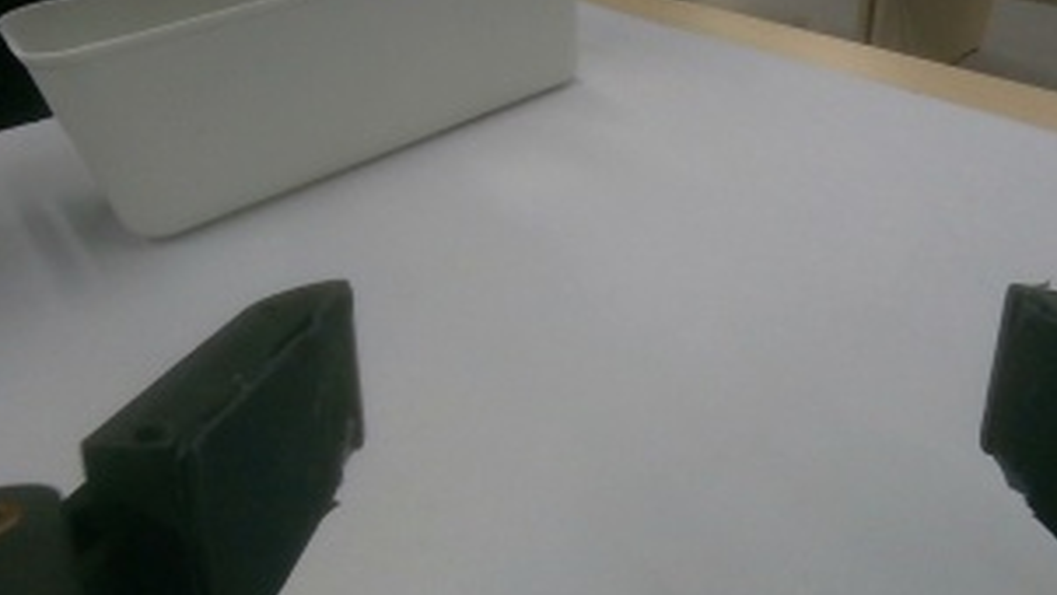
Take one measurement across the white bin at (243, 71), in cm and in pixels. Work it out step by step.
Actual span ≈ 25.5 cm
Edges: (66, 127), (571, 11)
Span in the image = √((571 − 66)² + (127 − 11)²) = 518 px
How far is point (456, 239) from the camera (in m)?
0.341
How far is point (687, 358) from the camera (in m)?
0.269
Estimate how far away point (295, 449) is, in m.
0.078
